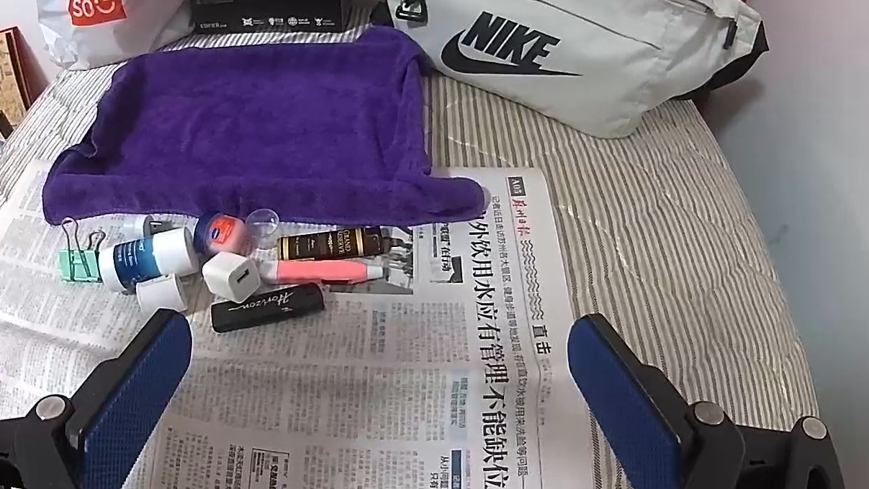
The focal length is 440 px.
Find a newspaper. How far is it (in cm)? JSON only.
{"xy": [385, 459], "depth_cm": 22.9}
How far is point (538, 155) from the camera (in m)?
0.406
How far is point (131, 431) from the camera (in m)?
0.070
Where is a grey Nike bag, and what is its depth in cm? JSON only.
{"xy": [557, 11], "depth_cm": 37.2}
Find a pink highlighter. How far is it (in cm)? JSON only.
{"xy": [273, 271], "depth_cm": 31.0}
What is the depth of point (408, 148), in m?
0.364
